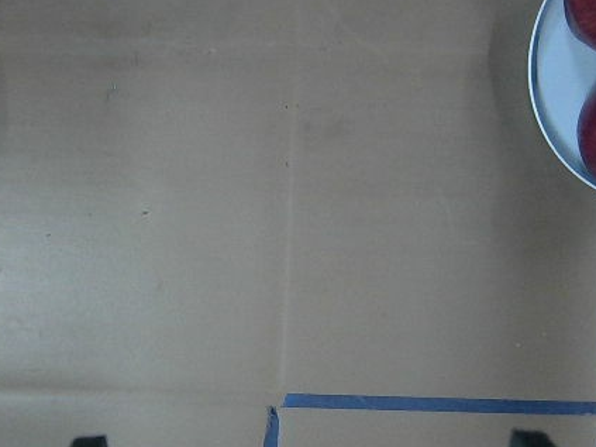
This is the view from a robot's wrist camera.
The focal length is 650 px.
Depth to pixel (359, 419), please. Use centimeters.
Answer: Maybe 46.4 centimeters.
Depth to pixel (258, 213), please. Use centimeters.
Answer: Maybe 43.8 centimeters.
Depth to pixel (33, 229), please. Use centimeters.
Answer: Maybe 42.9 centimeters.
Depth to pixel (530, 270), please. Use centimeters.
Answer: Maybe 45.7 centimeters.
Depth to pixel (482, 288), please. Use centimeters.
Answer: Maybe 45.6 centimeters.
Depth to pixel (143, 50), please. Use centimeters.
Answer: Maybe 41.8 centimeters.
